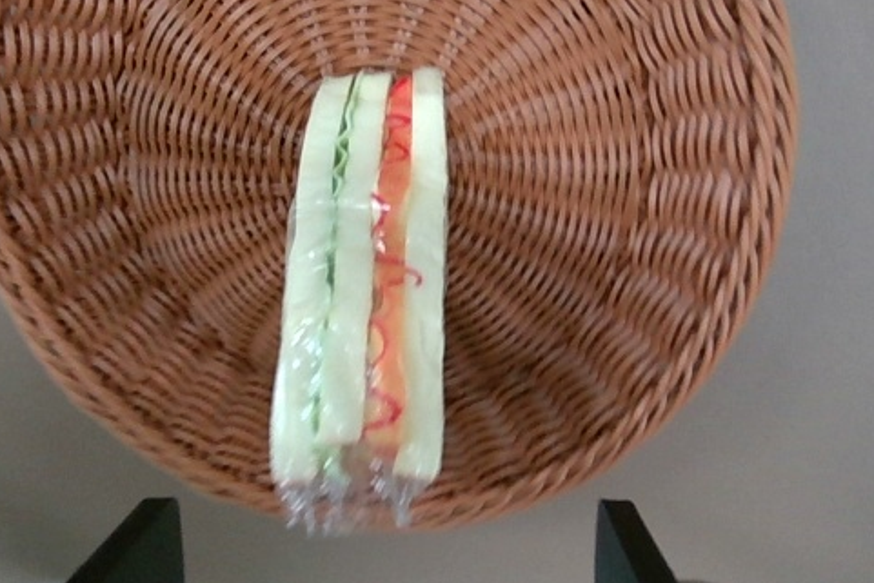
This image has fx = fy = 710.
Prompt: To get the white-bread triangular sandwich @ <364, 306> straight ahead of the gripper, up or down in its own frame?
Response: Up.

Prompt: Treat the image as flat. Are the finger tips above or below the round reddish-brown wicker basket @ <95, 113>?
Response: Below.

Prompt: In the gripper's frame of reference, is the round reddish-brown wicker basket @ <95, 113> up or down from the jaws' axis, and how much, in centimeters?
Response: 10.0 cm up.

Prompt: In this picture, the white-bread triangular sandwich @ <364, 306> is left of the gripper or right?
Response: Left.

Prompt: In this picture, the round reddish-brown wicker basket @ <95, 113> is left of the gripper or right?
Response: Left.

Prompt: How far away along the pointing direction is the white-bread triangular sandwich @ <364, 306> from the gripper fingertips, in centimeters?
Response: 6.0 cm.

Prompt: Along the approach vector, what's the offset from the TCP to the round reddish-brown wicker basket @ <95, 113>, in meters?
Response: 0.136 m.

